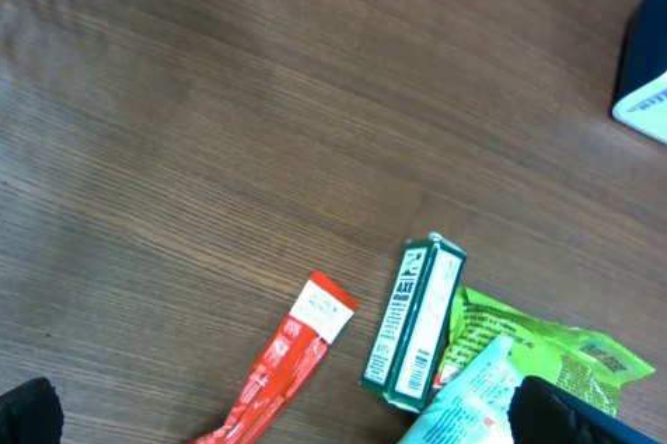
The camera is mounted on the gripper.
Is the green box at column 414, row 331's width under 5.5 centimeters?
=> Yes.
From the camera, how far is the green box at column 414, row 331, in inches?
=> 9.9 inches.
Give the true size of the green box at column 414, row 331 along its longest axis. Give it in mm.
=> 97 millimeters.
